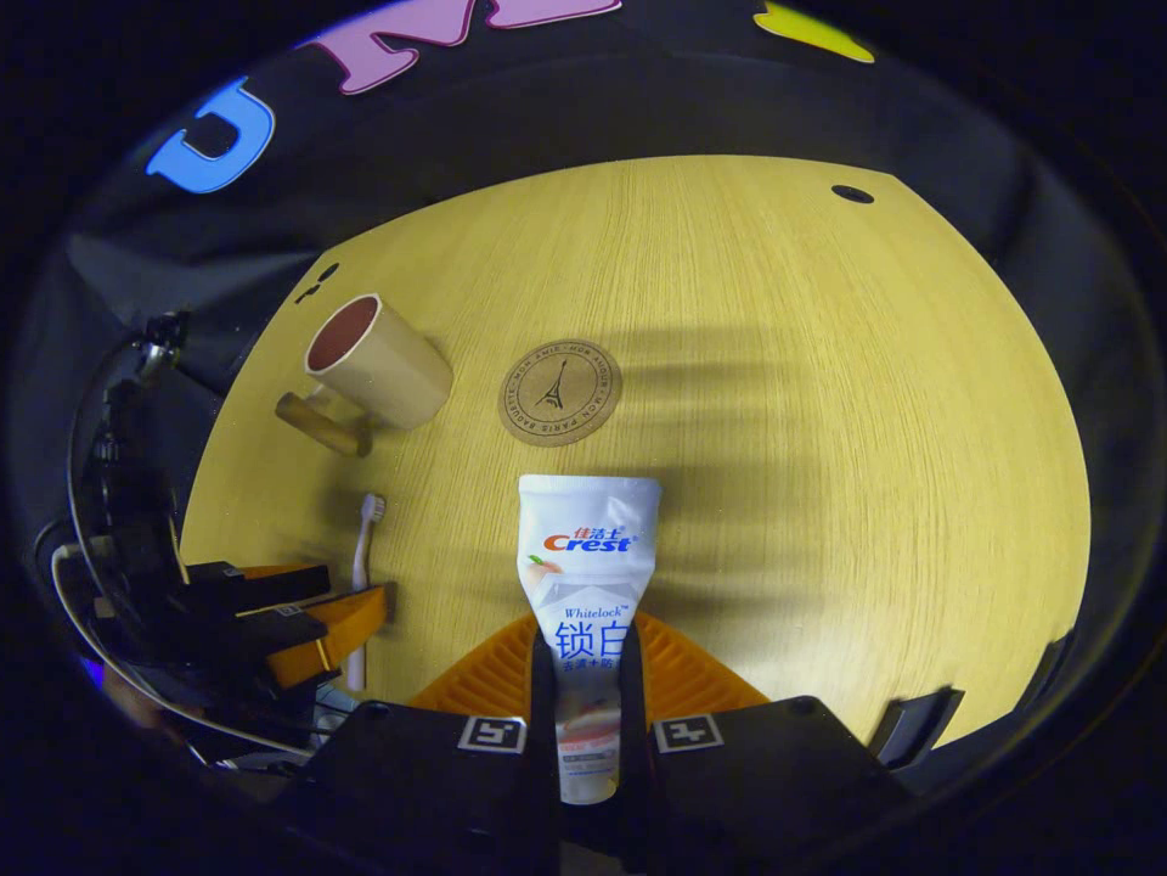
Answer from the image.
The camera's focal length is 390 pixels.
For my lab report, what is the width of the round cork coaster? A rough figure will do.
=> Around 9 cm, I'd say.
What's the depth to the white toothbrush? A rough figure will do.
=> Maybe 28 cm.
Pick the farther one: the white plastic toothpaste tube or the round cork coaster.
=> That's the round cork coaster.
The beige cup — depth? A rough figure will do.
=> Maybe 23 cm.
